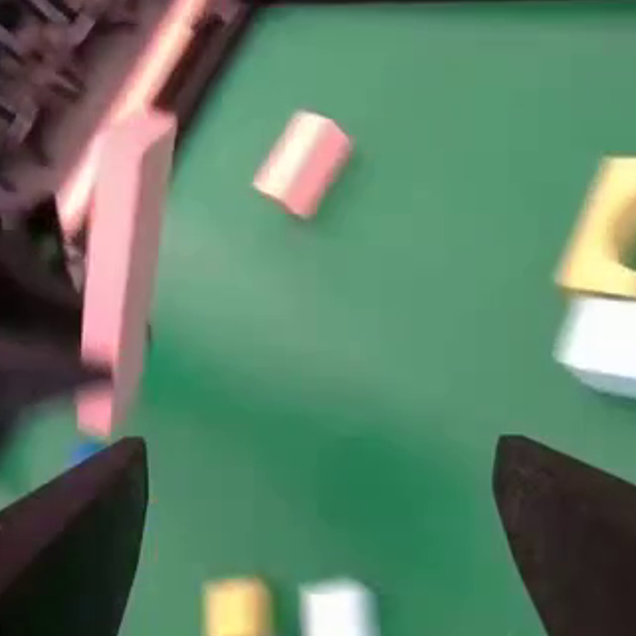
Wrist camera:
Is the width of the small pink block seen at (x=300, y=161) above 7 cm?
no
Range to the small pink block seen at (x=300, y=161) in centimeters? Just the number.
41.6
